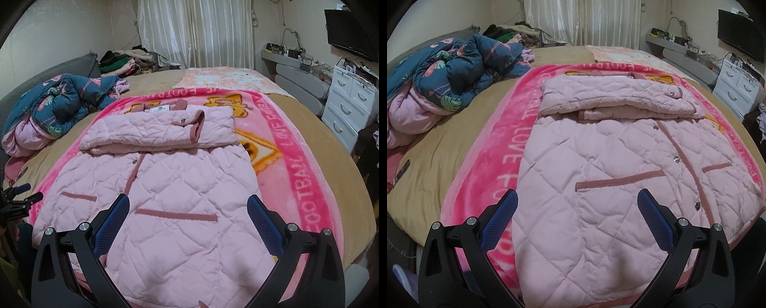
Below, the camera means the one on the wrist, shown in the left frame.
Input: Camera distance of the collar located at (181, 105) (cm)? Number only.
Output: 54.2
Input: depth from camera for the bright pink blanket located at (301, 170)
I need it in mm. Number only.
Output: 287
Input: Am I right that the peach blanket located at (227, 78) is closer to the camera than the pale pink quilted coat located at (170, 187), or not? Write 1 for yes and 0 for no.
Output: 0
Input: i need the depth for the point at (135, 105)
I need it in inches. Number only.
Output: 28.6
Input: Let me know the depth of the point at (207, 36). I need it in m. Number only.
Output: 1.942
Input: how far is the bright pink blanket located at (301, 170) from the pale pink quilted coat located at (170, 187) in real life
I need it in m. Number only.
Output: 0.322
